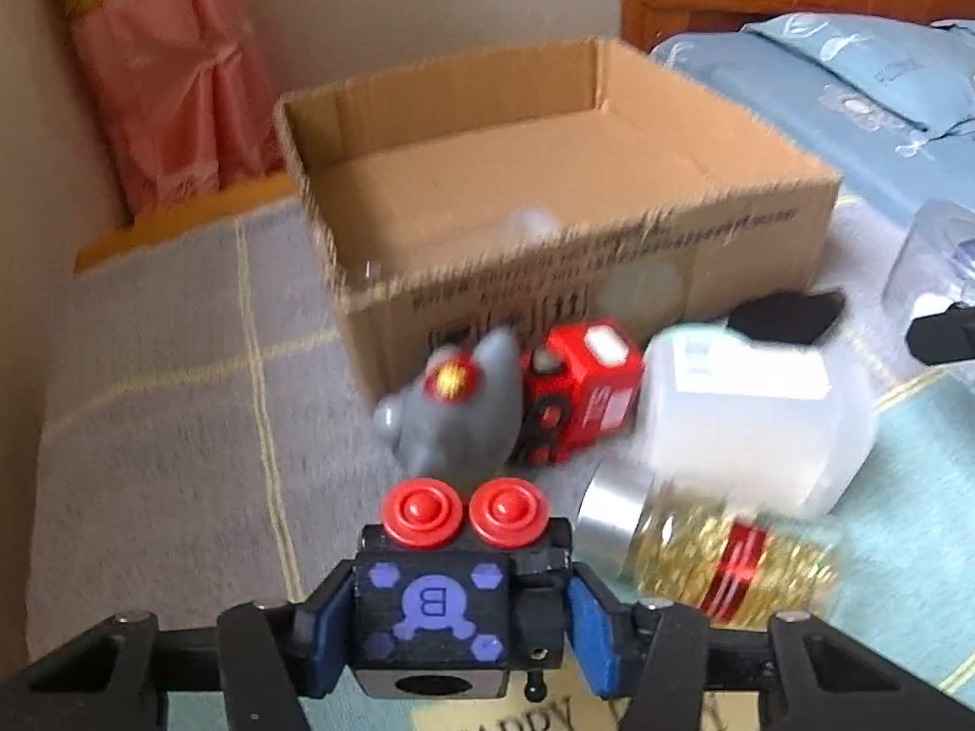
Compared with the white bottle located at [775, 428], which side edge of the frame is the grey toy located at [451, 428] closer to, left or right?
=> left
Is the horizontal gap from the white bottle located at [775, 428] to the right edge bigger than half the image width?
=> no
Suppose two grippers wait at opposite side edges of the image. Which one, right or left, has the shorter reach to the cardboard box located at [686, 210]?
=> right
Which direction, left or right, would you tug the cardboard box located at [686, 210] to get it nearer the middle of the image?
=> left
